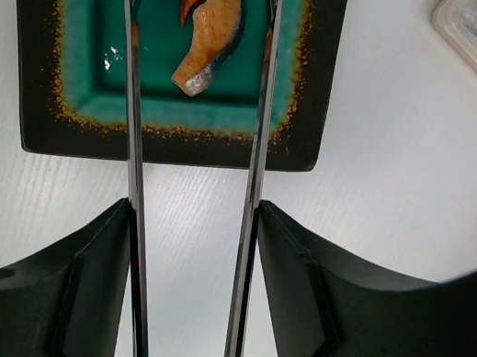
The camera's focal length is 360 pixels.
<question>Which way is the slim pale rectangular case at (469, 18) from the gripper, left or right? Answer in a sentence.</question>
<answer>It's right for the slim pale rectangular case at (469, 18).</answer>
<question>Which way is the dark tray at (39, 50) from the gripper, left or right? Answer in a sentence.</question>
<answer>It's left for the dark tray at (39, 50).</answer>
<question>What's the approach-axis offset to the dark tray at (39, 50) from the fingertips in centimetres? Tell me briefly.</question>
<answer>About 11.8 cm.</answer>
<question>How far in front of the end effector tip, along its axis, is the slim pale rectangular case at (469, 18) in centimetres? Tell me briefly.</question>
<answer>Still 16.6 cm.</answer>
